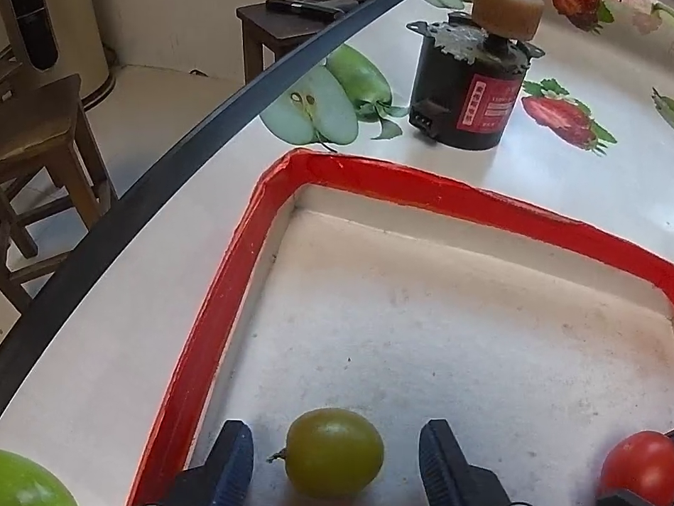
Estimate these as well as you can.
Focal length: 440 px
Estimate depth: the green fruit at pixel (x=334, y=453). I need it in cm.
Close to 11.0 cm.
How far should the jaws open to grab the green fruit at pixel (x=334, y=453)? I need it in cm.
Something like 2.7 cm.
